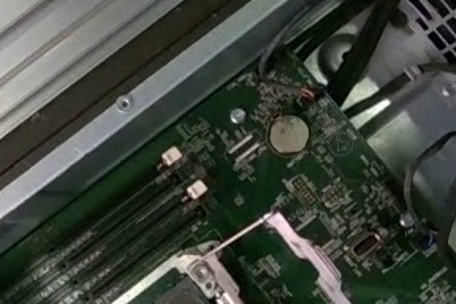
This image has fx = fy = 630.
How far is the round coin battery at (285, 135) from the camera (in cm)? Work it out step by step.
Real span ≈ 2.1 cm
Opposite edges: (268, 135), (309, 135)
Span in pixels = 309 - 268 = 41 px
Depth = focal length * real span / span in pixels = 630 * 2.1 / 41 = 32.3 cm
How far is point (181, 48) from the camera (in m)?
0.18
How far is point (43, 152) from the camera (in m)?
0.18
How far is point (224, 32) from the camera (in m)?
0.18
